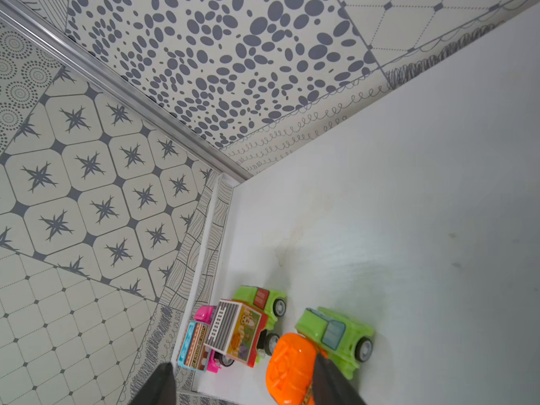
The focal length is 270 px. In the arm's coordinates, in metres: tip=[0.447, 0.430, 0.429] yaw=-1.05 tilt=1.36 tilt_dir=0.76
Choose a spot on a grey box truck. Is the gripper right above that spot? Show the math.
Grey box truck: pixel (234, 335)
Going straight down, the gripper lands at: (308, 397)
Gap right in the image ~ -0.041 m
Gap up in the image ~ 0.035 m
Image right, in the arm's axes = (cos(yaw), sin(yaw)) = (cos(-1.05), sin(-1.05)) = (0.498, -0.867)
Image up, in the arm's axes = (-sin(yaw), cos(yaw)) = (0.867, 0.498)
Move = gap right * image right + gap up * image up = -0.041 * (0.498, -0.867) + 0.035 * (0.867, 0.498) = (0.010, 0.053) m
Target = tip + move = (0.447, 0.430) + (0.010, 0.053) = (0.457, 0.483) m
Length of the move = sqrt(0.010**2 + 0.053**2) = 0.054 m
Lined up (within 0.02 m)? 0.054 >= 0.02, so no
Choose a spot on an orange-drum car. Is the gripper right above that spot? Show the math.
Orange-drum car: pixel (293, 373)
Going straight down, the gripper lands at: (308, 397)
Gap right in the image ~ -0.004 m
Gap up in the image ~ 0.008 m
Image right, in the arm's axes = (cos(yaw), sin(yaw)) = (cos(-1.05), sin(-1.05)) = (0.498, -0.867)
Image up, in the arm's axes = (-sin(yaw), cos(yaw)) = (0.867, 0.498)
Move = gap right * image right + gap up * image up = -0.004 * (0.498, -0.867) + 0.008 * (0.867, 0.498) = (0.005, 0.007) m
Target = tip + move = (0.447, 0.430) + (0.005, 0.007) = (0.452, 0.437) m
Length of the move = sqrt(0.005**2 + 0.007**2) = 0.009 m
Lined up (within 0.02 m)? 0.009 < 0.02, so yes
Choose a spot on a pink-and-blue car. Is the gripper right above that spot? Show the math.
Pink-and-blue car: pixel (195, 351)
Going straight down, the gripper lands at: (308, 397)
Gap right in the image ~ -0.087 m
Gap up in the image ~ 0.042 m
Image right, in the arm's axes = (cos(yaw), sin(yaw)) = (cos(-1.05), sin(-1.05)) = (0.498, -0.867)
Image up, in the arm's axes = (-sin(yaw), cos(yaw)) = (0.867, 0.498)
Move = gap right * image right + gap up * image up = -0.087 * (0.498, -0.867) + 0.042 * (0.867, 0.498) = (-0.007, 0.096) m
Target = tip + move = (0.447, 0.430) + (-0.007, 0.096) = (0.440, 0.526) m
Length of the move = sqrt((-0.007)**2 + 0.096**2) = 0.096 m
Lined up (within 0.02 m)? 0.096 >= 0.02, so no
